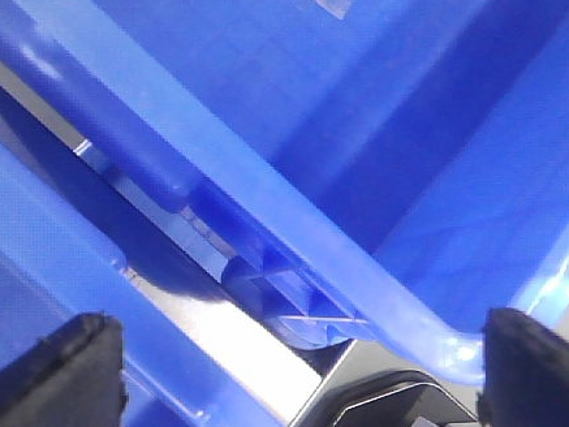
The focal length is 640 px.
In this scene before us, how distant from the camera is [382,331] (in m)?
0.200

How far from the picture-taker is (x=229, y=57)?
37.2 cm

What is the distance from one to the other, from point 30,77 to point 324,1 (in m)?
0.239

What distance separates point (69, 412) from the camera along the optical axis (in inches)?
3.70

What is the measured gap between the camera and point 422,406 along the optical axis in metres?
1.069

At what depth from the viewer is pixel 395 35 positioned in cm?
41.1

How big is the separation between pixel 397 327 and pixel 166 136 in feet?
0.301

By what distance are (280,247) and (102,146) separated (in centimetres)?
6.8

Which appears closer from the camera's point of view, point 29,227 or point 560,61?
point 29,227

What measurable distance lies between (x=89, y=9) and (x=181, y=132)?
1.72 inches

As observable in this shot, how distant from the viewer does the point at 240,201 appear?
0.194 metres

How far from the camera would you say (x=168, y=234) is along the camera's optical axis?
33.7 cm

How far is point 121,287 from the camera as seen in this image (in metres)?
0.176

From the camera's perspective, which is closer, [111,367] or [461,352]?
[111,367]

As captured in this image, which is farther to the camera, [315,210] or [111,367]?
[315,210]

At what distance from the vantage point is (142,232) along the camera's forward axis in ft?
1.097

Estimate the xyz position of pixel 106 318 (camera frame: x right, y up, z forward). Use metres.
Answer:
(-0.030, -0.018, 0.109)

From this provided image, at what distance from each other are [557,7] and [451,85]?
4.26 inches

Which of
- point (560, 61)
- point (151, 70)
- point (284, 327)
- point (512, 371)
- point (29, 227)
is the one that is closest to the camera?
point (512, 371)

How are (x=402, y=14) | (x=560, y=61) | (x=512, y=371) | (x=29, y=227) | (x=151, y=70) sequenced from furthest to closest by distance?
(x=402, y=14)
(x=560, y=61)
(x=151, y=70)
(x=29, y=227)
(x=512, y=371)

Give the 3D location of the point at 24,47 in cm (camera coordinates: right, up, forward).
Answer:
(-7.8, 5.0, 19.5)

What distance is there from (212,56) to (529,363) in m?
0.305

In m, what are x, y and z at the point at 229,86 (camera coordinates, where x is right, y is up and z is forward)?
(-0.031, 0.073, 0.369)
